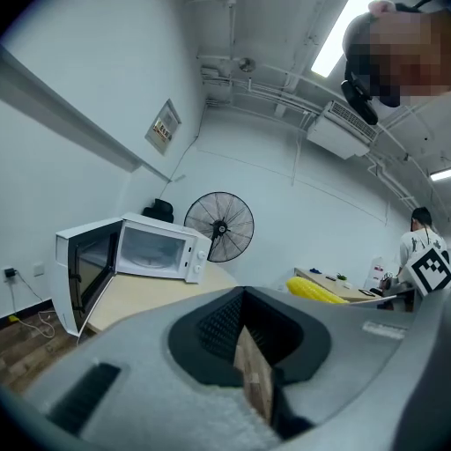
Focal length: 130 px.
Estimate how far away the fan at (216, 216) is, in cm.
144.2
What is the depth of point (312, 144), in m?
2.028
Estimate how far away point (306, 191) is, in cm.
202.8
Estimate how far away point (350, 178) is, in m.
2.092
